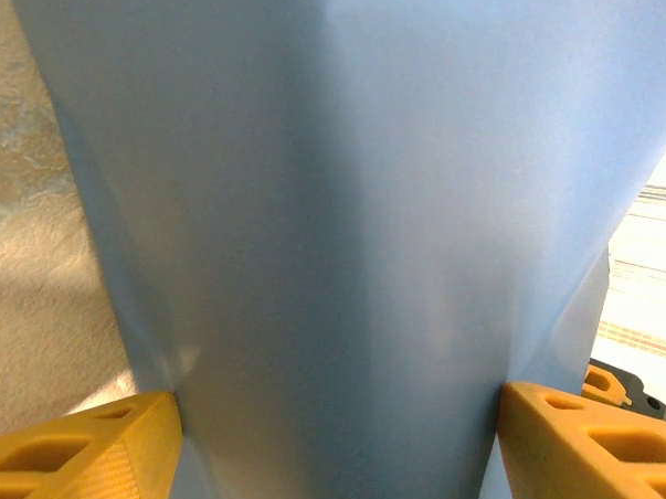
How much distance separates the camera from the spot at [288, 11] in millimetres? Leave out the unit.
69

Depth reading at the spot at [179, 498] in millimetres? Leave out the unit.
108

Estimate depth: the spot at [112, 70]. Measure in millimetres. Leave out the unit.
73

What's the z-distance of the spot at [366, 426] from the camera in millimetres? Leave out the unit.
84

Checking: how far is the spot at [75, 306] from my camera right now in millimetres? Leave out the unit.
90

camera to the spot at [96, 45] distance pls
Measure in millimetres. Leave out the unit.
72

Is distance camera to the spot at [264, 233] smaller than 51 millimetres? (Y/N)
N

